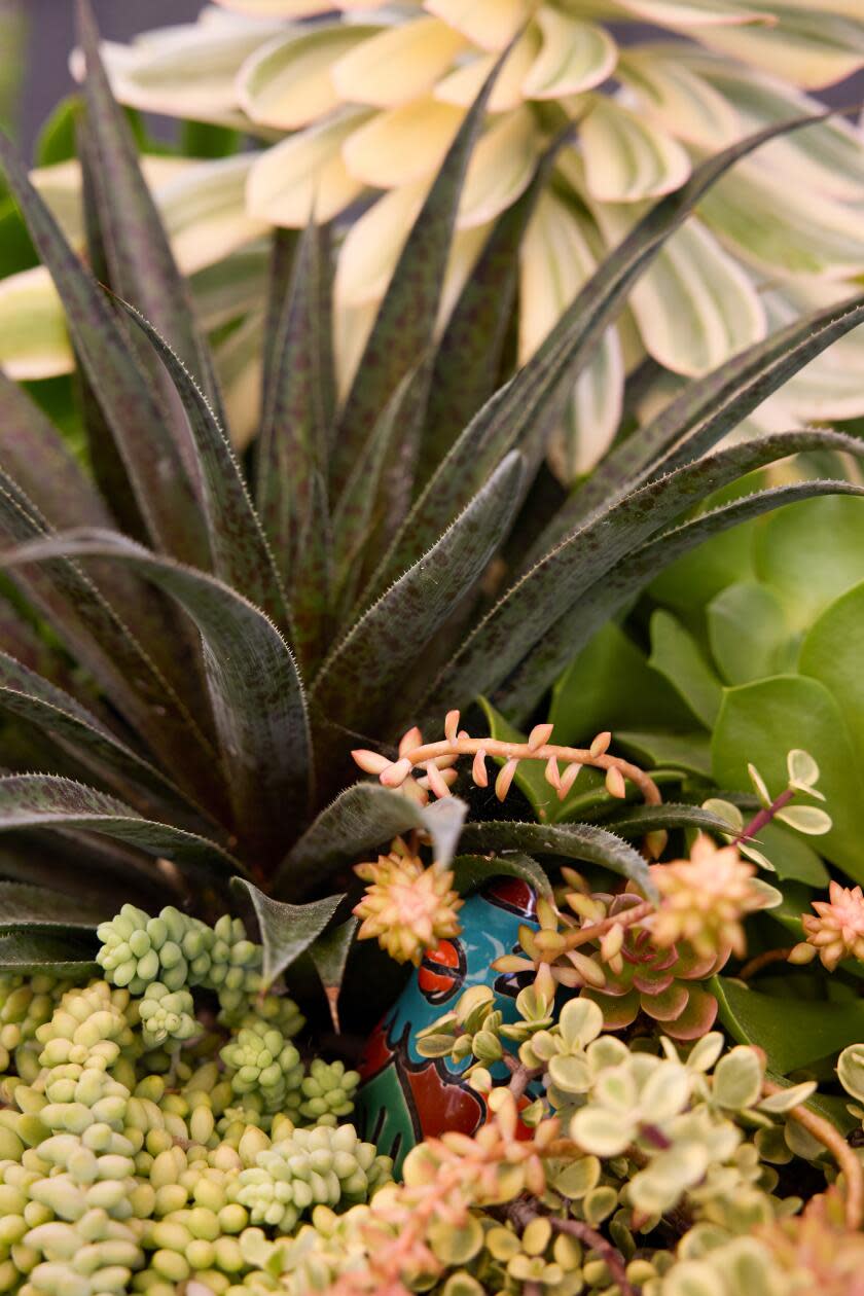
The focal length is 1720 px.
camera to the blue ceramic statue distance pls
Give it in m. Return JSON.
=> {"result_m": 0.45}
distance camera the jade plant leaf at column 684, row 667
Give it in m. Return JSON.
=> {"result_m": 0.51}
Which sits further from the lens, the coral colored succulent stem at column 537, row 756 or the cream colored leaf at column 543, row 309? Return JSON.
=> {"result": "cream colored leaf"}
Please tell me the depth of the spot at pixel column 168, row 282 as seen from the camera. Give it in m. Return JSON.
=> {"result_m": 0.57}
